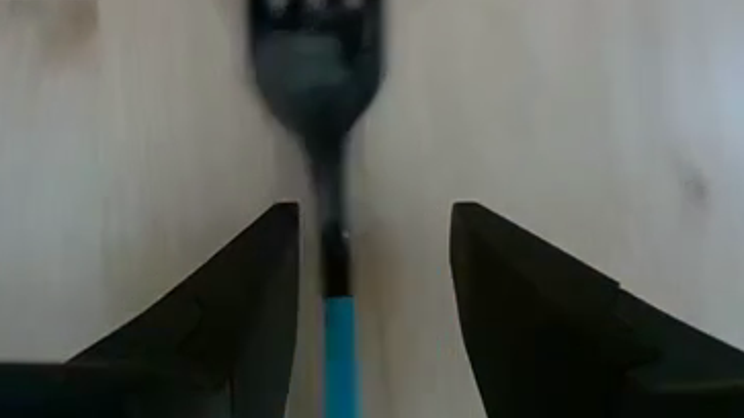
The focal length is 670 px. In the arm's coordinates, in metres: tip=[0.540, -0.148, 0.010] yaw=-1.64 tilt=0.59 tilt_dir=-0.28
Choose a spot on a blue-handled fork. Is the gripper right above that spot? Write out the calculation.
Blue-handled fork: at (331, 128)
Where the gripper would land: (362, 231)
Offset right in the picture: about -0.005 m
Offset up in the picture: about 0.018 m
Picture right, in the arm's axes = (cos(yaw), sin(yaw)) = (cos(-1.64), sin(-1.64)) = (-0.069, -0.998)
Picture up, in the arm's axes = (-sin(yaw), cos(yaw)) = (0.998, -0.069)
Move = offset right * picture right + offset up * picture up = -0.005 * (-0.069, -0.998) + 0.018 * (0.998, -0.069) = (0.018, 0.004) m
New position = tip + move = (0.540, -0.148) + (0.018, 0.004) = (0.558, -0.144) m
Distance to move = sqrt(0.018^2 + 0.004^2) = 0.018 m
Lined up (within 0.02 m)? 0.018 < 0.02, so yes
